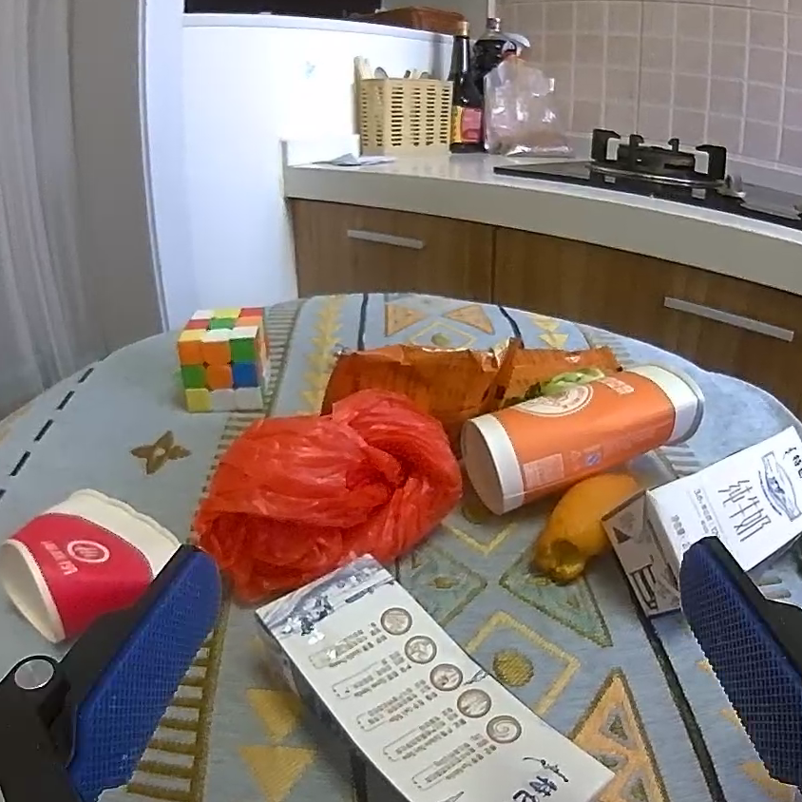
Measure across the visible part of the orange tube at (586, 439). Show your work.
Real span: about 4.7 cm
Edge pixels: (566, 390), (600, 473)
Apparent span = sqrt((600 - 566)^2 + (473 - 390)^2) = 90 px
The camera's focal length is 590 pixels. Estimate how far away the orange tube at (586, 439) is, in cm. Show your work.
Depth = focal length * real span / apparent span = 590 * 4.7 / 90 = 30.8 cm
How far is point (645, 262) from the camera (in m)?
0.59
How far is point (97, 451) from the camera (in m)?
0.33
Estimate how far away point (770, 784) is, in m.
0.17
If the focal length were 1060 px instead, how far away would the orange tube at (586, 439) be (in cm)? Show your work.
Depth = focal length * real span / apparent span = 1060 * 4.7 / 90 = 55.4 cm
